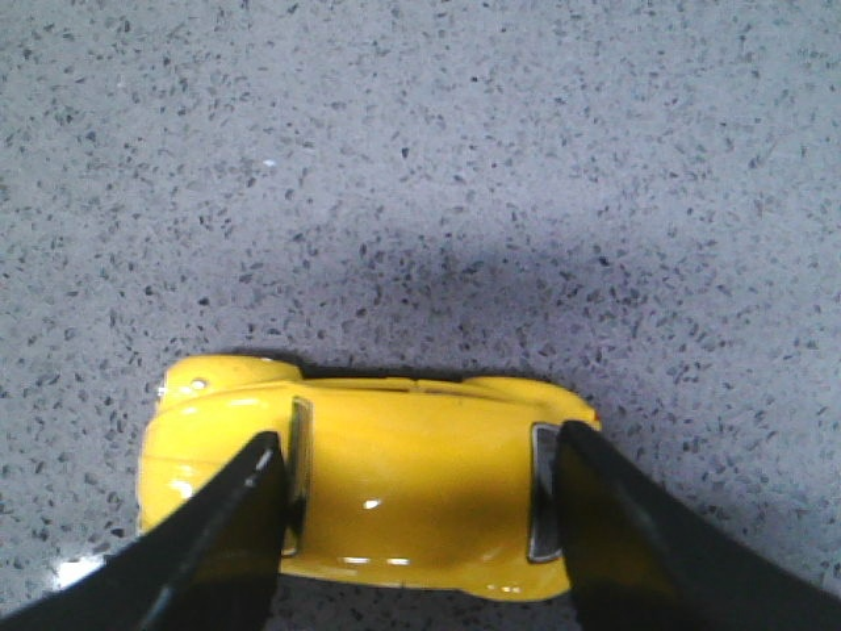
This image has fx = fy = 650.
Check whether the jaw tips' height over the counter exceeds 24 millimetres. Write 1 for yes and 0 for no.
1
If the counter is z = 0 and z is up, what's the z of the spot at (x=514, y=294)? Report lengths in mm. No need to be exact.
0
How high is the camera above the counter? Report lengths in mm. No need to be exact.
163
